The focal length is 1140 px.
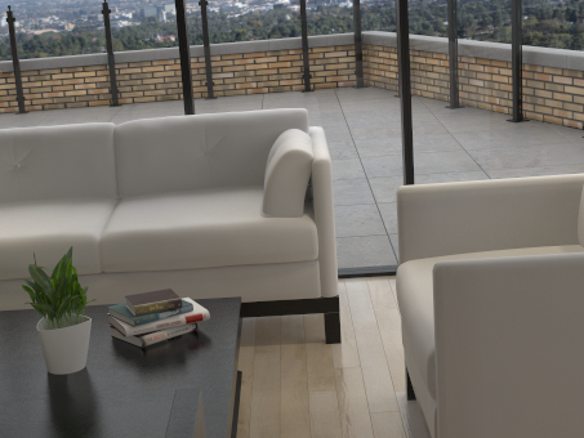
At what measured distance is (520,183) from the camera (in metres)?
3.76

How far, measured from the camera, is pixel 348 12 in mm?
5162

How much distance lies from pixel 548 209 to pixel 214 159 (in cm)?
166

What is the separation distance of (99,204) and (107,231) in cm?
42

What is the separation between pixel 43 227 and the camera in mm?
4519

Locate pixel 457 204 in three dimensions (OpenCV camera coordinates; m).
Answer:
(0.53, -0.05, 3.77)

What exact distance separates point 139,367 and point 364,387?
1000mm

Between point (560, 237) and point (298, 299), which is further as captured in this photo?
point (298, 299)

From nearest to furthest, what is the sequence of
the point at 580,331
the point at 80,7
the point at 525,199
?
1. the point at 580,331
2. the point at 525,199
3. the point at 80,7

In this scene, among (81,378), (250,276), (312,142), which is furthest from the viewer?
(312,142)

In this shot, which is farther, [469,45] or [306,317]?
[469,45]

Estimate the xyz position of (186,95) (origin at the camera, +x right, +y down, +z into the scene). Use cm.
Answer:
(-48, -56, 519)

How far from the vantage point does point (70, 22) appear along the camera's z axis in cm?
516

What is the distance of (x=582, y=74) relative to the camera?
5241mm

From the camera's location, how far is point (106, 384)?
10.7 feet

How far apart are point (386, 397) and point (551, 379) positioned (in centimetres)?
112

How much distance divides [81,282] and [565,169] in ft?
7.56

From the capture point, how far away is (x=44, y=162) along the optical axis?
16.2 ft

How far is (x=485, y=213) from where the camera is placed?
3773mm

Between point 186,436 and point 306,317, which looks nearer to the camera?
point 186,436

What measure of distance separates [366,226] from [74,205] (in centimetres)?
140

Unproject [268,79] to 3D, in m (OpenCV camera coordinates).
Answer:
(-0.11, -0.64, 5.23)

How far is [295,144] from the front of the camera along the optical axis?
175 inches
